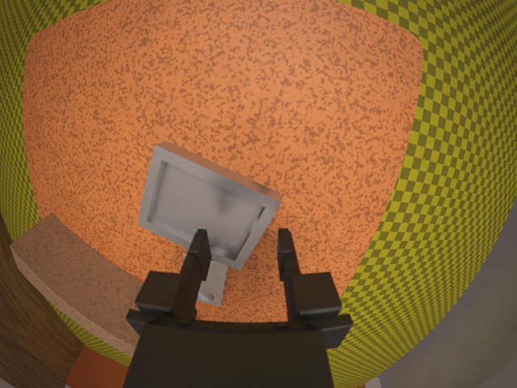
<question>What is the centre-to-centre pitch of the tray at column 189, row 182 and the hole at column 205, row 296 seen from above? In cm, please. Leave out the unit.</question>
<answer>10.0</answer>
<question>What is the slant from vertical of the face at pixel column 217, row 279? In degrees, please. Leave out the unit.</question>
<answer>90</answer>
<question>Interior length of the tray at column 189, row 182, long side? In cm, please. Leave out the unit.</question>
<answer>7.7</answer>
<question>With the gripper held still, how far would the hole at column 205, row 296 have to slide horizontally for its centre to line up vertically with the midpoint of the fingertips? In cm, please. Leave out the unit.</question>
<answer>10.2</answer>
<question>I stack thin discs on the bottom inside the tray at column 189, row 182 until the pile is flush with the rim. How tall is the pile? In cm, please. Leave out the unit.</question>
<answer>0.8</answer>
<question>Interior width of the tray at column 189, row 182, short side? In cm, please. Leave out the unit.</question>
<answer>5.4</answer>
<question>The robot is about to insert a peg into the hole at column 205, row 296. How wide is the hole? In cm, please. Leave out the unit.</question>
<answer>1.7</answer>
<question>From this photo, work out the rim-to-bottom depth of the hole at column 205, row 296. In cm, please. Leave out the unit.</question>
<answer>0.6</answer>
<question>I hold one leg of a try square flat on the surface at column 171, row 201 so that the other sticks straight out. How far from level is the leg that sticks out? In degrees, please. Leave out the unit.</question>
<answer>90</answer>
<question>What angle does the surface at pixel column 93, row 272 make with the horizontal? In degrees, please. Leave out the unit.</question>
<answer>90</answer>
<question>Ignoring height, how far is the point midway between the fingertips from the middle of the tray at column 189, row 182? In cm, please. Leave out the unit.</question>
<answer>3.4</answer>
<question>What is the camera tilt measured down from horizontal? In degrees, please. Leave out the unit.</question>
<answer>66</answer>
